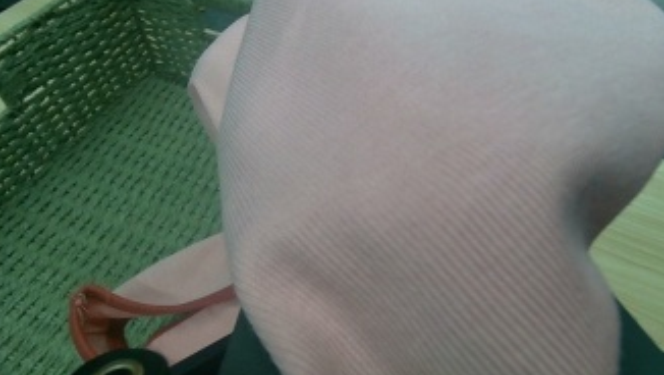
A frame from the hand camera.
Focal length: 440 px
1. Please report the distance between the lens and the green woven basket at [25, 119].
The camera is 381 mm from the green woven basket at [25, 119].
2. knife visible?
Nope
